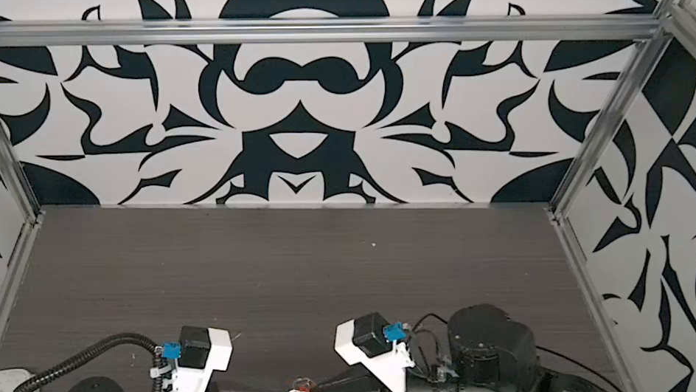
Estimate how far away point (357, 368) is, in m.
0.581
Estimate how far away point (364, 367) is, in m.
0.528
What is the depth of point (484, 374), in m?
0.500
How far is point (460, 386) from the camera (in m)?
0.536
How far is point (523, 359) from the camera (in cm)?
47.6
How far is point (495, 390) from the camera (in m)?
0.523
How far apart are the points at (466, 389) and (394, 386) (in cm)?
6.7
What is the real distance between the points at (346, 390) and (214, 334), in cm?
15.2
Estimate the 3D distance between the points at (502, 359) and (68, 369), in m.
0.359
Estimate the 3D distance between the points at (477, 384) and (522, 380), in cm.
3.9
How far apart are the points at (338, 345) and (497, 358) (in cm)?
14.0
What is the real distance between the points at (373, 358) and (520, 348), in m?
0.127
